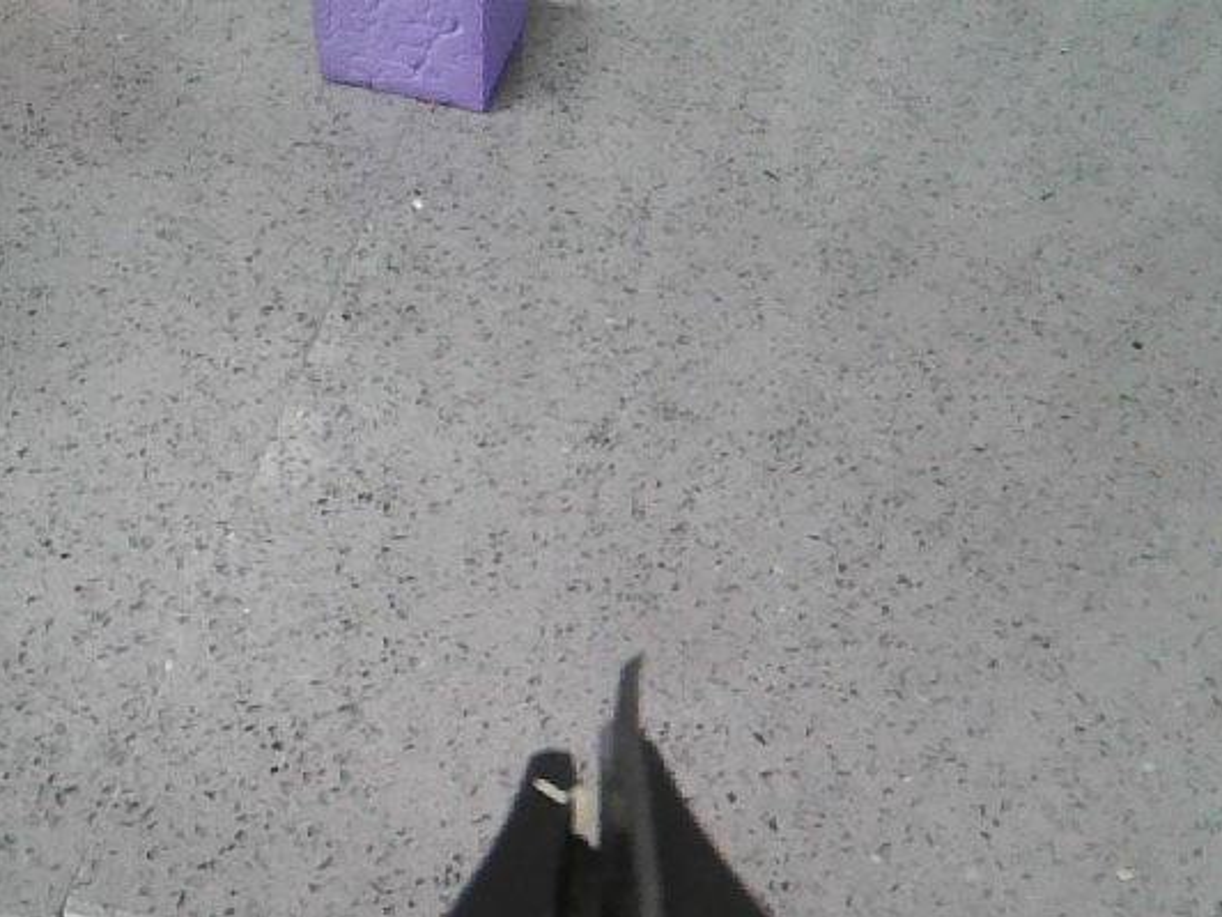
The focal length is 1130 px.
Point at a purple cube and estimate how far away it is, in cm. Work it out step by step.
Location: (419, 47)
Opposite edges: (318, 56), (513, 56)
Size in pixels = 513 − 318 = 195 px
True size ≈ 6.7 cm
Depth = focal length × true size / size in pixels = 1130 × 6.7 / 195 = 38.8 cm
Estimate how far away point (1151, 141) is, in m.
0.412
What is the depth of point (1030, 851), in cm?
24.4
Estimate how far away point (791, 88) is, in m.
0.416
